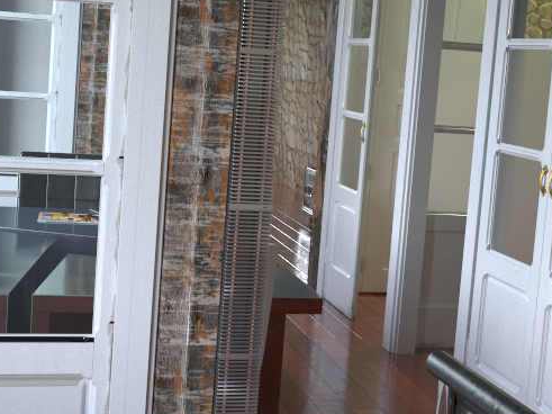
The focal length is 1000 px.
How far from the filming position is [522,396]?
395 cm

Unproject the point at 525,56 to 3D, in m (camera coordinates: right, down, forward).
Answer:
(1.00, -0.60, 4.01)

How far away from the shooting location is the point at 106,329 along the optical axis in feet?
8.40

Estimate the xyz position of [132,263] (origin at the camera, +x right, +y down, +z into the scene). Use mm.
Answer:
(-368, 144, 2539)

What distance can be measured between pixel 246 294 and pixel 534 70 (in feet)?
6.20

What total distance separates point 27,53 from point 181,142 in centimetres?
44

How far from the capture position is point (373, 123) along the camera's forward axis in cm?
630

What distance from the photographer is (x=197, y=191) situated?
254 cm

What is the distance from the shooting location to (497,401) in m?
1.43

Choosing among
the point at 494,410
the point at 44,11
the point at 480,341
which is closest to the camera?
the point at 494,410

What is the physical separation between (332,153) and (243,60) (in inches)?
146

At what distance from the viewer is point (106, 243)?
2.52 meters

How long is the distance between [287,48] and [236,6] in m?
9.27

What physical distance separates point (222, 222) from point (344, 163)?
351 cm

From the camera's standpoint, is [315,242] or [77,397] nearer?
[77,397]

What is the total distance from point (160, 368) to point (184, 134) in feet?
2.00

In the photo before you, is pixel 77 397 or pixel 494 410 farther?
pixel 77 397

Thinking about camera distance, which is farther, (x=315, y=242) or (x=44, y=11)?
(x=315, y=242)

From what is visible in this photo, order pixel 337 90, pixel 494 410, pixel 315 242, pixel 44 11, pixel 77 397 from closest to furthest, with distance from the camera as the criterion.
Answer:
pixel 494 410 < pixel 44 11 < pixel 77 397 < pixel 337 90 < pixel 315 242

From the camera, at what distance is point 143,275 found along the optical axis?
2.55 m

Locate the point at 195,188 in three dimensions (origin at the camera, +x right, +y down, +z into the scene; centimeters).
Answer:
(-21, -5, 254)

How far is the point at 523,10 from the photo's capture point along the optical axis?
4030 millimetres

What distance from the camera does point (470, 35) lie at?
5145 mm
